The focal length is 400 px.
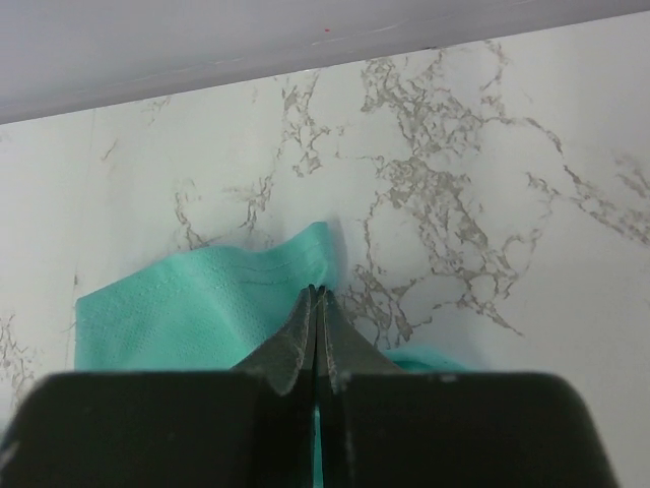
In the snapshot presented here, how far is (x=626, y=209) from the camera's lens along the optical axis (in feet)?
0.428

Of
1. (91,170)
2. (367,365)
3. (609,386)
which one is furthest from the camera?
(91,170)

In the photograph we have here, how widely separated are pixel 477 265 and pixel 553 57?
0.082 meters

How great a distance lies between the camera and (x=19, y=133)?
224 millimetres

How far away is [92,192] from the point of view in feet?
0.656

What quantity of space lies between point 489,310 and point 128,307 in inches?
5.80

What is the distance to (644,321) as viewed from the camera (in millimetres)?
124

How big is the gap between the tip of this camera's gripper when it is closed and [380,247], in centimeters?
3.1

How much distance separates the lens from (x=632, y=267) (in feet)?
0.417

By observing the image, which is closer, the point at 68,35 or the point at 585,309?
the point at 585,309

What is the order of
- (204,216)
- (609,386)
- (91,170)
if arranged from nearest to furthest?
1. (609,386)
2. (204,216)
3. (91,170)

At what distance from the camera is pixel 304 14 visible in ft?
0.513

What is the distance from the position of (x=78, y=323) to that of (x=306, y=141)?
5.01 inches

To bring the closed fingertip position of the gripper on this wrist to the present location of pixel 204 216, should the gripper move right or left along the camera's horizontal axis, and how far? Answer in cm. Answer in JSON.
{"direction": "left", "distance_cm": 5.1}

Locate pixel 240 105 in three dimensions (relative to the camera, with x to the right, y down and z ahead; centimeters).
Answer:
(-3.8, -6.4, 18.2)

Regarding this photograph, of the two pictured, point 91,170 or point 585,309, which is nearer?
point 585,309

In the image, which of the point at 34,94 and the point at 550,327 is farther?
the point at 34,94

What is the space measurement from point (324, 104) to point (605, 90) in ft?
0.341

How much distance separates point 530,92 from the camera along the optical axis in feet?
0.478

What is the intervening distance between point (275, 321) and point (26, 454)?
126 millimetres

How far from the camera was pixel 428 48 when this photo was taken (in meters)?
0.161

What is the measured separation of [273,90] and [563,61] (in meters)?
0.116

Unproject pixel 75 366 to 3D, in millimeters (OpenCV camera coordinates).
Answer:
(-107, 53, 170)

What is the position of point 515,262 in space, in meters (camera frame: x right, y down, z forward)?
(0.067, 0.006, 0.137)

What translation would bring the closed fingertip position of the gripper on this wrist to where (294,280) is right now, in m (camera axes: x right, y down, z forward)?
(-0.010, -0.007, 0.011)

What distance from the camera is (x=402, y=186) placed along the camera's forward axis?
0.154m

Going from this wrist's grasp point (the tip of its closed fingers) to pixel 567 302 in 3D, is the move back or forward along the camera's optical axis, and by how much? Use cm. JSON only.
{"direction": "back", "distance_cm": 1.8}
